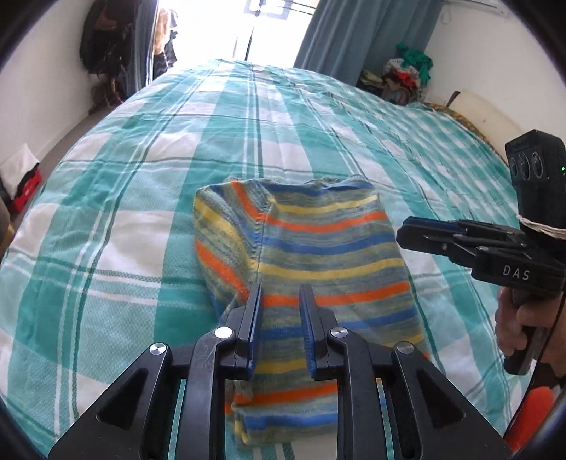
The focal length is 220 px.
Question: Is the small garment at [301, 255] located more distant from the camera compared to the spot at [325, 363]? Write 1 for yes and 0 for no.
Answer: 1

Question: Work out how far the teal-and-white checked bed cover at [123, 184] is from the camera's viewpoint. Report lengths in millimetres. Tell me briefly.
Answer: 218 mm from the camera.

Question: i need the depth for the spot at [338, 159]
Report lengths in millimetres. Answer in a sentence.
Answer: The spot at [338, 159] sits about 353 mm away.

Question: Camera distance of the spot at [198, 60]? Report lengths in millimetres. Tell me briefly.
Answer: 812 mm from the camera.

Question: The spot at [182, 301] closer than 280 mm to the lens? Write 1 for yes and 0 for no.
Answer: 1

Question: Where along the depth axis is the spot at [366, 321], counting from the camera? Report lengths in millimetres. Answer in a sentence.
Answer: The depth is 165 mm.

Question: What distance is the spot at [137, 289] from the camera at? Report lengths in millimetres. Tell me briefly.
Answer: Somewhere near 150 mm.

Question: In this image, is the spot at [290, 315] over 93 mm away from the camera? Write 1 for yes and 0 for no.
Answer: 1

